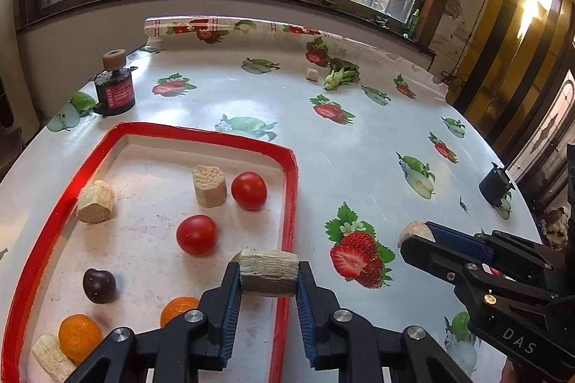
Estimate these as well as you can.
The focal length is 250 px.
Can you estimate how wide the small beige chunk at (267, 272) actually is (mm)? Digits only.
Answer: 27
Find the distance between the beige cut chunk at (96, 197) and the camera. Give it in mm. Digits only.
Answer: 171
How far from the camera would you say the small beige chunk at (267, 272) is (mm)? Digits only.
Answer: 111
